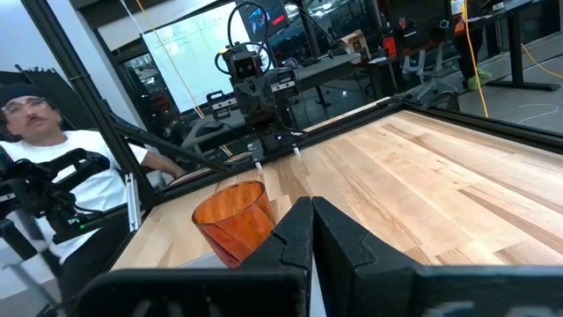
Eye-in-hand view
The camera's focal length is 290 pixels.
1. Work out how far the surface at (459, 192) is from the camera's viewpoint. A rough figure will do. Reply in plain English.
The camera is separated from the surface at (459, 192) by 0.38 metres.
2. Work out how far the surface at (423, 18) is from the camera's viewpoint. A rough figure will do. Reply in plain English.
The camera is separated from the surface at (423, 18) by 2.17 metres.
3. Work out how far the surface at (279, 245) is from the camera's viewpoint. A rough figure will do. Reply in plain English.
The camera is separated from the surface at (279, 245) by 0.07 metres.
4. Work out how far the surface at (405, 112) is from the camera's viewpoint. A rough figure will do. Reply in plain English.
The camera is separated from the surface at (405, 112) by 0.74 metres.
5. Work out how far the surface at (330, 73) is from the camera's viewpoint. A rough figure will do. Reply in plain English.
The camera is separated from the surface at (330, 73) by 1.16 metres.
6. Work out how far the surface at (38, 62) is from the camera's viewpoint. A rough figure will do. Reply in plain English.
The camera is separated from the surface at (38, 62) by 2.19 metres.
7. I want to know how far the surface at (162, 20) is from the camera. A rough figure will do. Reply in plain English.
The depth of the surface at (162, 20) is 2.84 metres.
